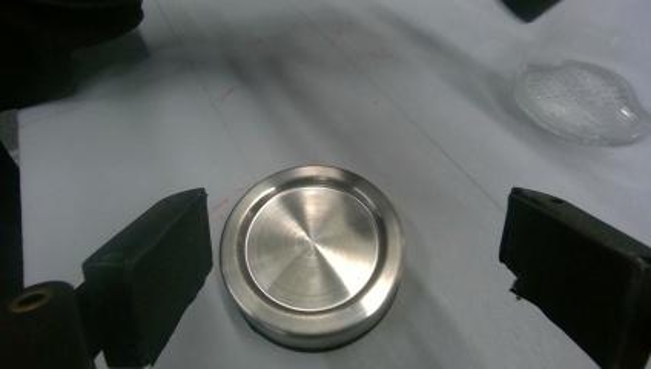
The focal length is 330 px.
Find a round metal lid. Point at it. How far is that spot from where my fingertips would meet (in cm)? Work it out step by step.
Where the fingertips would meet: at (351, 209), depth ≈ 11.2 cm
Round metal lid: at (310, 257), depth ≈ 12.5 cm
Ahead = object depth − fingertip depth = 12.5 − 11.2 = 1.3 cm
Right of the fingertips ≈ -1.4 cm
Down from the fingertips ≈ 1.9 cm
Distance = √(ahead² + right² + down²) = √(1.3² + (-1.4)² + 1.9²) = 2.7 cm
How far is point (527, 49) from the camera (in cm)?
22.2
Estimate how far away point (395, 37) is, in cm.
23.4
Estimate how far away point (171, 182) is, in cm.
16.9
